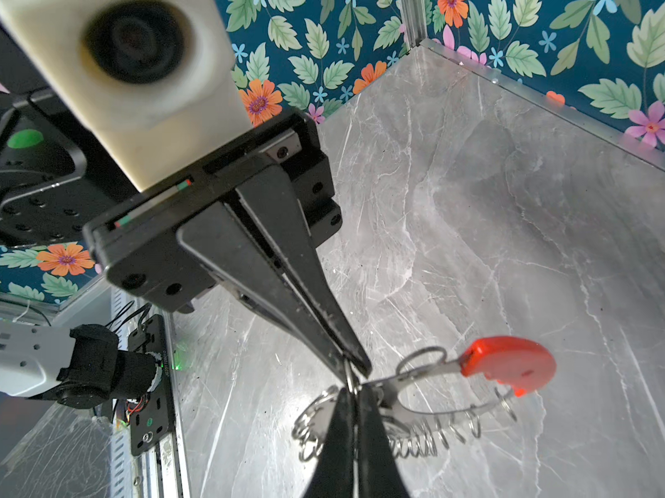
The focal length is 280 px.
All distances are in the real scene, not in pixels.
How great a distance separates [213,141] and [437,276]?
325mm

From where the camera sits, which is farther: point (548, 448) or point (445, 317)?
point (445, 317)

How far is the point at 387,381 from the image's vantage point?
10.7cm

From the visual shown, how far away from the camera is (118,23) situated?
0.055 m

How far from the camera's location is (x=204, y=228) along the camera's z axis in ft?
0.349

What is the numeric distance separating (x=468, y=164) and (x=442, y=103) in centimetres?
14.6

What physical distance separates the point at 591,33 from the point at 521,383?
446 mm

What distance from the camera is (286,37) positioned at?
21.34 inches

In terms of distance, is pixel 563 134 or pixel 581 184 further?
pixel 563 134

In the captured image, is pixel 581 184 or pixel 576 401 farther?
pixel 581 184

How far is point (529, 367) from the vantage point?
0.119 metres

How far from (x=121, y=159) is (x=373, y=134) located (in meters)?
0.489

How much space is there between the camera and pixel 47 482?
49.2 cm

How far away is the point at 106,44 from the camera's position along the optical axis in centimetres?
5.7

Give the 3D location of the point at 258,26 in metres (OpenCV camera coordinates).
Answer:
(-0.133, -0.383, 0.513)

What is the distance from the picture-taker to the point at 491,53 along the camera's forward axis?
0.479 meters

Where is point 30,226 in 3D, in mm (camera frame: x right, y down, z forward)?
(-163, -12, 166)

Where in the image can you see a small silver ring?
(350,379)
